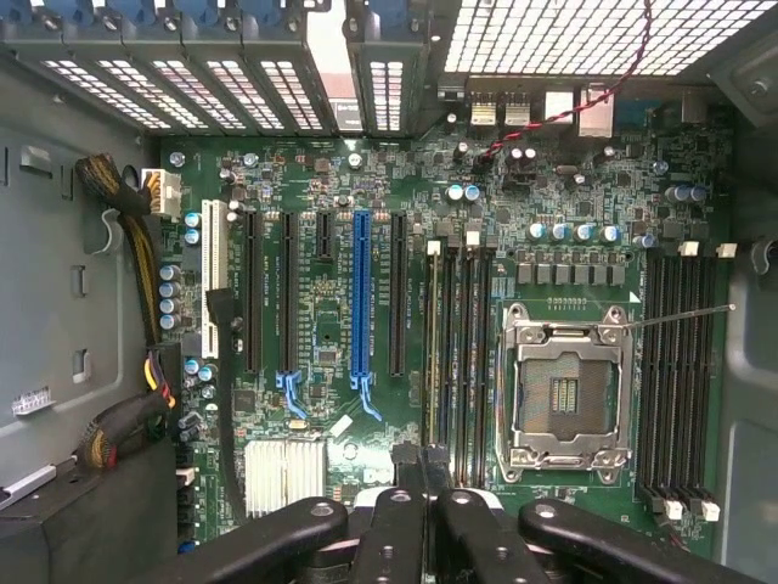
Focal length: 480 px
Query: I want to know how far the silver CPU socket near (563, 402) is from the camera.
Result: approximately 27.3 centimetres
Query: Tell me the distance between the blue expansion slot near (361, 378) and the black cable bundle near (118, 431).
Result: approximately 11.9 centimetres
